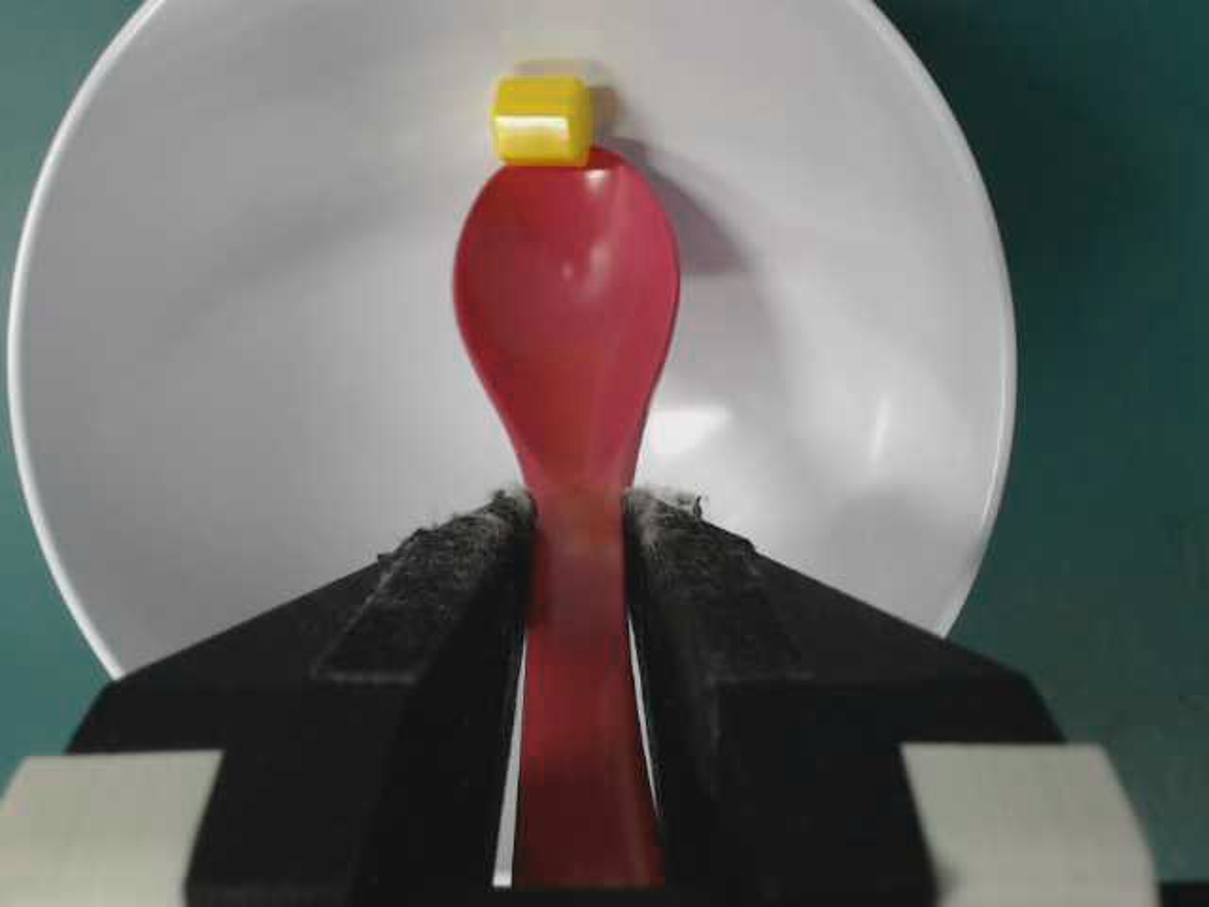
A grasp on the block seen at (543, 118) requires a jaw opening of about 1.7 cm.
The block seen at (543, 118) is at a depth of 19.8 cm.
